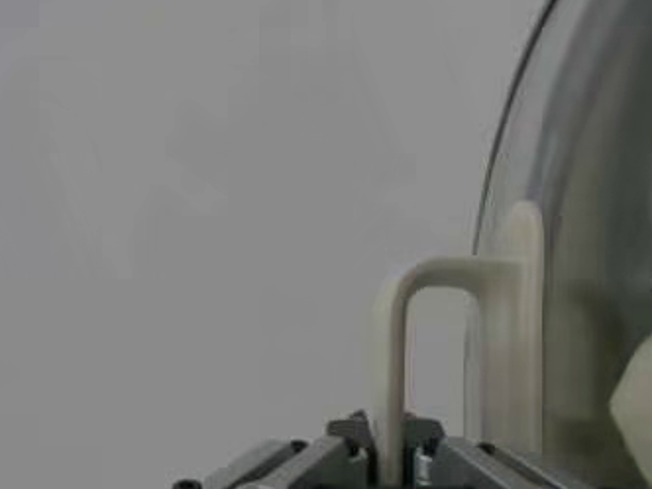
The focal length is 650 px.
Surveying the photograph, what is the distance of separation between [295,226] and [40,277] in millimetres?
182

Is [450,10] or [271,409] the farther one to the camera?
[450,10]

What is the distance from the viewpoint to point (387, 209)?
47.5cm

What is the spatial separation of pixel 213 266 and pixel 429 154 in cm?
17.8

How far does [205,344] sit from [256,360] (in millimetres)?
38

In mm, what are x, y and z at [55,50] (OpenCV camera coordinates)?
(-192, -139, 474)

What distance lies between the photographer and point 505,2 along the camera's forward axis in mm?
496

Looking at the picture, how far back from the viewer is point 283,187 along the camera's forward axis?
0.474 m

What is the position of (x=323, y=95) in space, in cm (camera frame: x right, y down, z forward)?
(-0.1, -10.9, 48.0)

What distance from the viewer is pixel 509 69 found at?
1.605 feet

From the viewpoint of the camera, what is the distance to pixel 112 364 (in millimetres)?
454

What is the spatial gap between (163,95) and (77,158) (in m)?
0.076

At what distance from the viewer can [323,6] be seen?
48.7cm

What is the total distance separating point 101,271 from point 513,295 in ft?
1.075

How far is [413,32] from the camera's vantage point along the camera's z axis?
0.489 m

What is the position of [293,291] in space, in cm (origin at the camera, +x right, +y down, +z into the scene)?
(-2.3, 3.4, 46.6)

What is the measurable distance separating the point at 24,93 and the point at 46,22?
0.054 metres

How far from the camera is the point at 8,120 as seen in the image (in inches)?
18.44

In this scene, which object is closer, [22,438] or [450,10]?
[22,438]

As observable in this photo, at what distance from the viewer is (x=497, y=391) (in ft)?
0.731
